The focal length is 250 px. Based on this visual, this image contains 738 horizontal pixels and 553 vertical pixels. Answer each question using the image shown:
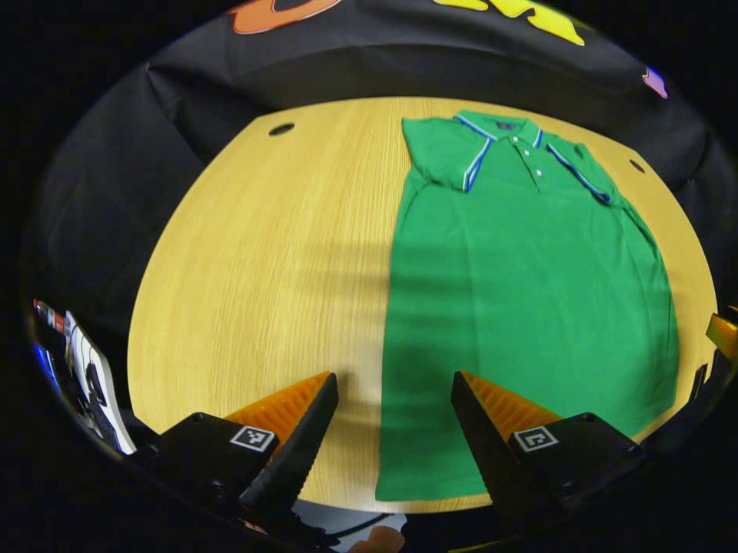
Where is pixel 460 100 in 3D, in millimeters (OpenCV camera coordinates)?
(182, -451, 382)

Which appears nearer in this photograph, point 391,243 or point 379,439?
point 379,439

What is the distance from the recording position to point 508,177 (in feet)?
0.82

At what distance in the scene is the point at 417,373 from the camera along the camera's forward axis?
173mm

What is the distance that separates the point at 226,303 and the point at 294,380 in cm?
12.1

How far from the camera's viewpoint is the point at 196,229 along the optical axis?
0.973ft

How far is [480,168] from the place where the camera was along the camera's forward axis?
0.864ft

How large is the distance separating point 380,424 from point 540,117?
26.79 inches

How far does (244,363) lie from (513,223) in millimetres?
315

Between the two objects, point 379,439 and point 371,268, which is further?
point 371,268

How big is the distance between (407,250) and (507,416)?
0.577ft

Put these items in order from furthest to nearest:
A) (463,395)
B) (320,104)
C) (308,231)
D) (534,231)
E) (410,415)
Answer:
(320,104) > (308,231) > (534,231) > (410,415) > (463,395)

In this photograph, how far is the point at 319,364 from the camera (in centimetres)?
19.6

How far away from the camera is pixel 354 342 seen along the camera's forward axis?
0.655 feet

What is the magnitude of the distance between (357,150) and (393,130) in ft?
0.28

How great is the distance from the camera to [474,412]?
9.7 cm

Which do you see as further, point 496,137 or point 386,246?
point 496,137

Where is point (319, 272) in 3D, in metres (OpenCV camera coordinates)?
(-0.048, -0.005, 0.233)

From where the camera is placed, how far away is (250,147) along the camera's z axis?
1.241 ft

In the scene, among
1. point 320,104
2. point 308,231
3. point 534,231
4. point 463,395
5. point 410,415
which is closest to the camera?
point 463,395

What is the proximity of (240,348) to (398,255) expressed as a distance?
0.617 feet

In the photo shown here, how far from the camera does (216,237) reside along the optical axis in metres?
0.28

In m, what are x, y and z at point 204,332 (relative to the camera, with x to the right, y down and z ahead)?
(-0.189, 0.069, 0.225)
